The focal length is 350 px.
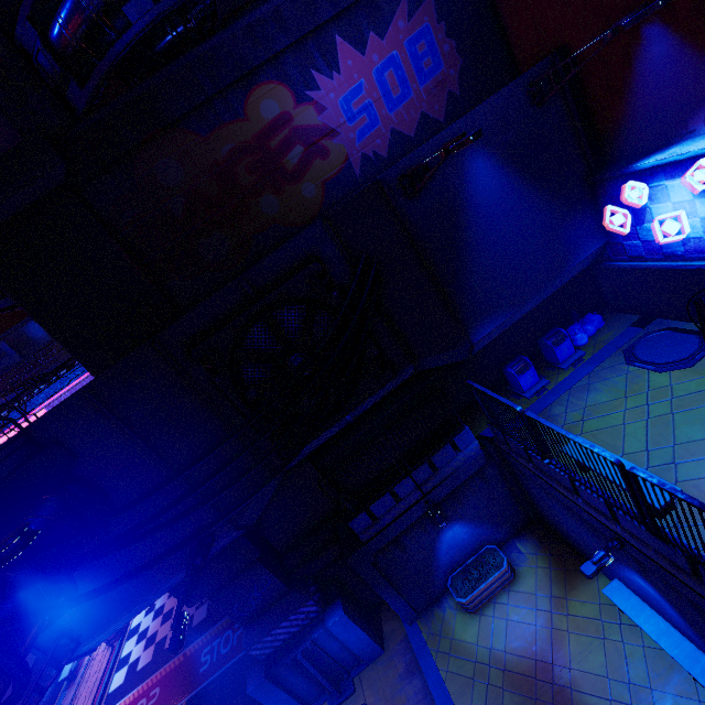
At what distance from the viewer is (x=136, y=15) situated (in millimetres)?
8336

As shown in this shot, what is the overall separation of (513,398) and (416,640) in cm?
926

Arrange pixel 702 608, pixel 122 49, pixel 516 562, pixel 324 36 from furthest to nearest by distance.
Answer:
pixel 516 562 → pixel 324 36 → pixel 122 49 → pixel 702 608

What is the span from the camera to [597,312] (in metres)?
14.4

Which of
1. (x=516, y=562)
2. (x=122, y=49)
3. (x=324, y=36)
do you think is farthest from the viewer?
(x=516, y=562)

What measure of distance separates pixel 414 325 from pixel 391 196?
3847 millimetres

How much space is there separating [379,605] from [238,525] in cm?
811

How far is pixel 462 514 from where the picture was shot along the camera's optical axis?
12.5 m

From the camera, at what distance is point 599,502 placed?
782 centimetres

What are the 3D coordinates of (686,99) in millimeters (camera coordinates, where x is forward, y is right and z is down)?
(7980, 7569, -5723)

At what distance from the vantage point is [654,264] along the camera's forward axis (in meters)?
10.2

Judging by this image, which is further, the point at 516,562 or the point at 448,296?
the point at 516,562

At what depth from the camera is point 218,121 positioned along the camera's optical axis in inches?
383

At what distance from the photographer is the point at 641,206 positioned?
31.4 ft

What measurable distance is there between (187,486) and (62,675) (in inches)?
942

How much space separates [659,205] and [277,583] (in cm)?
1604

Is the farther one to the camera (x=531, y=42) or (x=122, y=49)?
(x=531, y=42)

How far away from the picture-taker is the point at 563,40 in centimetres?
929

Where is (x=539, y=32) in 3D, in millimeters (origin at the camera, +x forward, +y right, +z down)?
(9656, 5115, -8766)

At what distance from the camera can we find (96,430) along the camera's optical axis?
332 inches

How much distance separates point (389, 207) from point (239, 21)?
6260 millimetres

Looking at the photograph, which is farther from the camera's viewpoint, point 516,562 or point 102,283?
point 516,562

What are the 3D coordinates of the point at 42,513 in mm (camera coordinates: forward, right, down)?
(7391, -6501, 3384)
